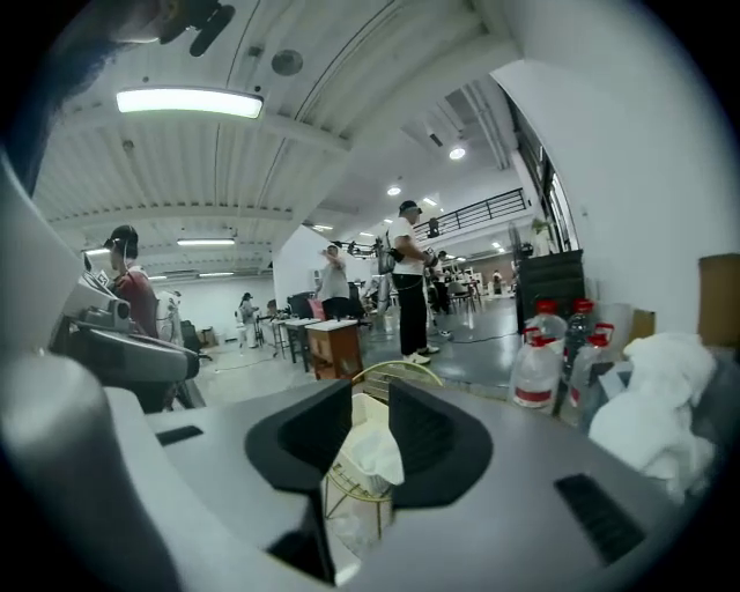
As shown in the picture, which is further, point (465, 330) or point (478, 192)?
point (478, 192)

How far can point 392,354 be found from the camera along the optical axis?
2.239 m

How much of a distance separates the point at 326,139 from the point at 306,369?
10.150 ft

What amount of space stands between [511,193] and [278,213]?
7188 mm

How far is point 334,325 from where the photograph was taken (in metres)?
1.992

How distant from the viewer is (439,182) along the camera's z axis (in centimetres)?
598.3

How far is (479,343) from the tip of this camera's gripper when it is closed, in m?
2.304

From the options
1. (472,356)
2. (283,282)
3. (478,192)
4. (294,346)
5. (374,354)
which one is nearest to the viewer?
(472,356)

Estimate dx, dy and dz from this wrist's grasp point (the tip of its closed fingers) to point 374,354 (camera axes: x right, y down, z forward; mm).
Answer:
(76, 811, 2276)

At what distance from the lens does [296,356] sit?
328.5 cm

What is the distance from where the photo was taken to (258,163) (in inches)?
66.17

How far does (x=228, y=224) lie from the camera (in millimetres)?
2951

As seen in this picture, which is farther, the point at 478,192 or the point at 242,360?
the point at 478,192

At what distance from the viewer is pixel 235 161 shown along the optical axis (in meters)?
1.506

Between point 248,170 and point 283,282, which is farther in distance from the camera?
point 283,282

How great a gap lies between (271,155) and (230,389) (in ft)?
10.568

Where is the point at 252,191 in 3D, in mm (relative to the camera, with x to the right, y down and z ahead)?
(-1798, -1577, 2174)

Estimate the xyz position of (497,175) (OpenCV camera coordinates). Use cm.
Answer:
(463.3, -426.2, 471.8)

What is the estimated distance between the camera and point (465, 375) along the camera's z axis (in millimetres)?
1290

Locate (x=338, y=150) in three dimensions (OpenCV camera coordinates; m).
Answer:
(-0.350, -1.617, 1.641)

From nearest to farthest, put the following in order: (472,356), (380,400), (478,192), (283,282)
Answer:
(380,400) → (472,356) → (283,282) → (478,192)

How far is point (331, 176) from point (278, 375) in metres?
3.058

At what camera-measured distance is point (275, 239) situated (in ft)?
13.433

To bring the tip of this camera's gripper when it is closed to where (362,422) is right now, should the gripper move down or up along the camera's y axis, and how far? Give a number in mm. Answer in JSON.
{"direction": "down", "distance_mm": 535}

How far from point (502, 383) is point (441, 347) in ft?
3.428

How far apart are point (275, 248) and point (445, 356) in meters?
4.720

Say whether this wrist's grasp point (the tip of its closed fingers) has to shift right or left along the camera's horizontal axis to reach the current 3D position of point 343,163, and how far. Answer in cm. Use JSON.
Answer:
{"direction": "left", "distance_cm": 29.7}
